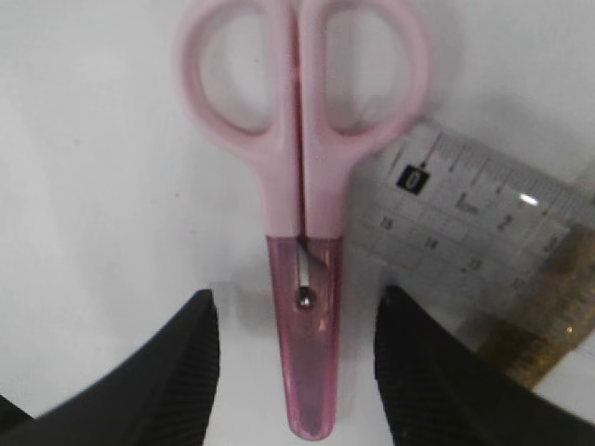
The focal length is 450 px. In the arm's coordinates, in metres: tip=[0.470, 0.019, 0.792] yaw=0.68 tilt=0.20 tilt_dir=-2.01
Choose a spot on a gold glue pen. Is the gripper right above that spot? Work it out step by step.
Gold glue pen: at (544, 337)
Where the gripper would land: (295, 301)
Offset right in the picture ≈ 0.059 m
Offset up in the picture ≈ 0.004 m
Picture right, in the arm's axes = (cos(yaw), sin(yaw)) = (cos(0.68), sin(0.68)) = (0.778, 0.629)
Picture up, in the arm's axes = (-sin(yaw), cos(yaw)) = (-0.629, 0.778)
Move = offset right × picture right + offset up × picture up = 0.059 × (0.778, 0.629) + 0.004 × (-0.629, 0.778) = (0.043, 0.040) m
Target = tip + move = (0.470, 0.019) + (0.043, 0.040) = (0.513, 0.059) m
Length of the move = √(0.043² + 0.040²) = 0.059 m
Lined up (within 0.02 m)? 0.059 ≥ 0.02, so no
